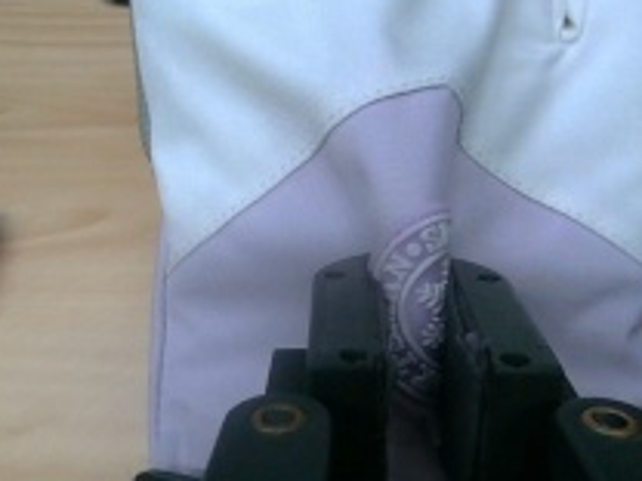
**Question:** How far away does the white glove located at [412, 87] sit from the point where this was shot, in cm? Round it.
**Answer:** 11 centimeters from the camera.

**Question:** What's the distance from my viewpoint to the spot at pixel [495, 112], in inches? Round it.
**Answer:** 5 inches.

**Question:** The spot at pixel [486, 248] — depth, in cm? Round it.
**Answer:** 11 centimeters, roughly.

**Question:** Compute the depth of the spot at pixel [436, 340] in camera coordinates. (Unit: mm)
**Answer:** Estimated at 95 millimeters.

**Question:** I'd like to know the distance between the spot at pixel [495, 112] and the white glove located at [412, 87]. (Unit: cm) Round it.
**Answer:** ~2 centimeters

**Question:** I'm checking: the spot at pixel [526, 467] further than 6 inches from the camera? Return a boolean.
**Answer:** False

